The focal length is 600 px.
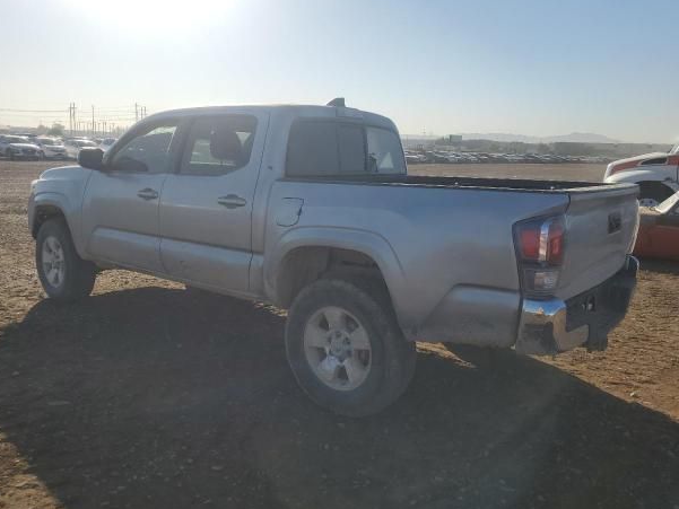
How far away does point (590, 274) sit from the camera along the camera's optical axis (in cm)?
350

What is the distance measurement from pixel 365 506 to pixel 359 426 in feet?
2.66

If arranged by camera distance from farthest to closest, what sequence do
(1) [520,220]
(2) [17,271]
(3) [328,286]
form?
(2) [17,271] > (3) [328,286] > (1) [520,220]

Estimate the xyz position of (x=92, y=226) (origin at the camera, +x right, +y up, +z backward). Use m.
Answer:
(-2.24, 0.26, -5.43)

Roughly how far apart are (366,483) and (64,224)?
4.36 meters

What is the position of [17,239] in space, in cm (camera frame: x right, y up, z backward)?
(-519, 24, -964)

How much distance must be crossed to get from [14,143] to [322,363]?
140ft

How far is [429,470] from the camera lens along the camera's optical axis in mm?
3091

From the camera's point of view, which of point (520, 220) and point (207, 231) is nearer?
point (520, 220)

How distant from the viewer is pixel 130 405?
3.74 m

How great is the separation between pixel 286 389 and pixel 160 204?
1801 mm

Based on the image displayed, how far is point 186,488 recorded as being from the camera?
2.88 metres

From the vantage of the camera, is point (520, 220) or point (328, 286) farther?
point (328, 286)

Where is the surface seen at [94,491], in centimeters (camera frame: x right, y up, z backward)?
(-116, -112, -282)

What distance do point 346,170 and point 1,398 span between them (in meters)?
2.87

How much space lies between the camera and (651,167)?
36.2 ft

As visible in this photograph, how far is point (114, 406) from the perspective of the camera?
12.2 feet

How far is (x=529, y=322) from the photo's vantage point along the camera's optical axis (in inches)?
118

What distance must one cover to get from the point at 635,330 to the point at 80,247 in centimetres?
525

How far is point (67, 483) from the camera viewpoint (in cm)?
288

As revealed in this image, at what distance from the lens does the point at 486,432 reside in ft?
11.6

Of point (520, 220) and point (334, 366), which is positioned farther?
point (334, 366)

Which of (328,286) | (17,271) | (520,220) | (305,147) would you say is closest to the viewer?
(520,220)
